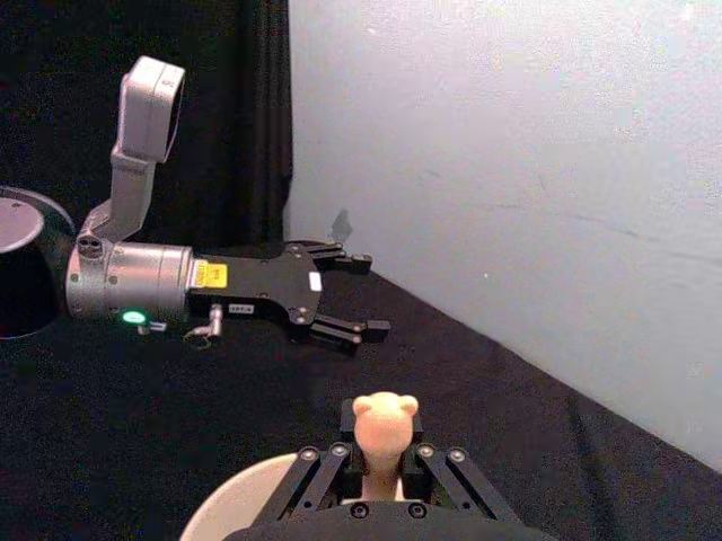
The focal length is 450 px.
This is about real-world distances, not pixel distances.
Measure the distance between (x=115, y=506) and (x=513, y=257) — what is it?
17.86 inches

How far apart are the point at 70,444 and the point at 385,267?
49.8 centimetres

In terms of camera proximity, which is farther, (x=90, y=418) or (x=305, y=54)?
(x=305, y=54)

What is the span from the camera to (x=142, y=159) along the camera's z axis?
0.241 meters

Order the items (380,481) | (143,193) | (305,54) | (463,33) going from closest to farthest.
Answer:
(380,481) → (143,193) → (463,33) → (305,54)

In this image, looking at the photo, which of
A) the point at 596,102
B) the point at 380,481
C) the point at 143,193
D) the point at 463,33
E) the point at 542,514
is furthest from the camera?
the point at 463,33

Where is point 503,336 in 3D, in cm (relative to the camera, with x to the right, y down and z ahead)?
(18.3, 8.2, 55.6)

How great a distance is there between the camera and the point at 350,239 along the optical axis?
2.665ft

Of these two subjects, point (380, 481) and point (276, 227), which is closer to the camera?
point (380, 481)

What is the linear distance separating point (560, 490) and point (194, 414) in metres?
0.311

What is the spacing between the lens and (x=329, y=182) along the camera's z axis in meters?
0.842

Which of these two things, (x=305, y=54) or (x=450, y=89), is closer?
(x=450, y=89)

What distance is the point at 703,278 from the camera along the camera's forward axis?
0.373 metres

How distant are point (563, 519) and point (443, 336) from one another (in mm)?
263

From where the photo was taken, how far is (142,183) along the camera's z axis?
255 millimetres

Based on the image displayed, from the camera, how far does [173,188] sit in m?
0.910

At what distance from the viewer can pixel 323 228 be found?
2.914 feet

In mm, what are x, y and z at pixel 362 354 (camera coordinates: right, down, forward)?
(5, 97, 514)

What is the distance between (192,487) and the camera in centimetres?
32.2

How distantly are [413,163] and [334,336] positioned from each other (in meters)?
0.395

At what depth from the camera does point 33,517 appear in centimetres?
29.0

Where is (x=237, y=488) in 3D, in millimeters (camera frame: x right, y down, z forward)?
(-66, 120, 243)

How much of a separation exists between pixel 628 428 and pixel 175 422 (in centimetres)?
41.6
